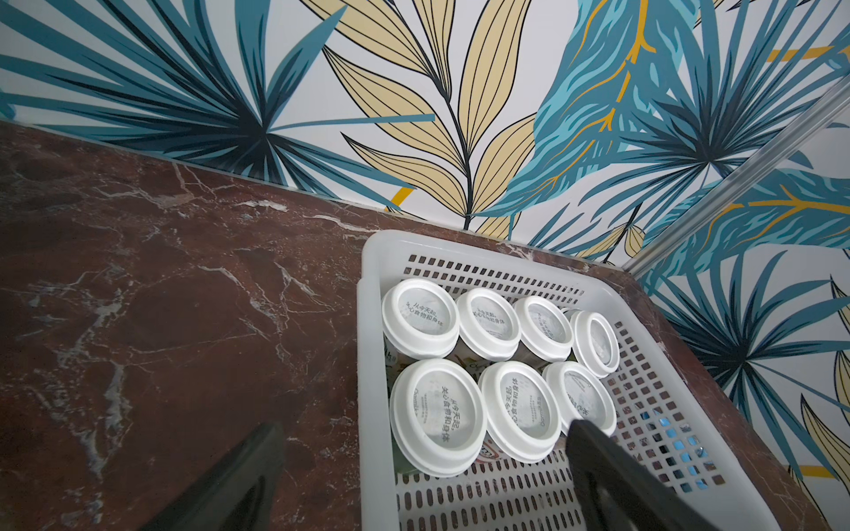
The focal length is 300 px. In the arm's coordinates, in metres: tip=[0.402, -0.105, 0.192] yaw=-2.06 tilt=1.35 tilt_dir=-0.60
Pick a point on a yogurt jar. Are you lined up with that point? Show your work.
Yogurt jar: at (438, 412)
Spot straight below the gripper: (356, 493)
Offset right in the picture ≈ 0.059 m
Offset up in the picture ≈ 0.056 m
Picture right, in the arm's axes = (cos(yaw), sin(yaw)) = (cos(-2.06), sin(-2.06)) = (-0.470, -0.883)
Picture up, in the arm's axes = (-sin(yaw), cos(yaw)) = (0.883, -0.470)
Move = offset right * picture right + offset up * picture up = 0.059 * (-0.470, -0.883) + 0.056 * (0.883, -0.470) = (0.022, -0.078) m
Target = tip + move = (0.402, -0.105) + (0.022, -0.078) = (0.424, -0.183) m
Length of the move = sqrt(0.022^2 + (-0.078)^2) = 0.081 m
Lined up (within 0.02 m)? 0.081 >= 0.02, so no
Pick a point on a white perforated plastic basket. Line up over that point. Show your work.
White perforated plastic basket: at (506, 494)
Spot straight below the gripper: (356, 493)
Offset right in the picture ≈ 0.163 m
Offset up in the picture ≈ 0.035 m
Picture right, in the arm's axes = (cos(yaw), sin(yaw)) = (cos(-2.06), sin(-2.06)) = (-0.470, -0.883)
Picture up, in the arm's axes = (-sin(yaw), cos(yaw)) = (0.883, -0.470)
Move = offset right * picture right + offset up * picture up = 0.163 * (-0.470, -0.883) + 0.035 * (0.883, -0.470) = (-0.046, -0.160) m
Target = tip + move = (0.402, -0.105) + (-0.046, -0.160) = (0.356, -0.265) m
Length of the move = sqrt((-0.046)^2 + (-0.160)^2) = 0.166 m
Lined up already (within 0.02 m)? 0.166 >= 0.02, so no
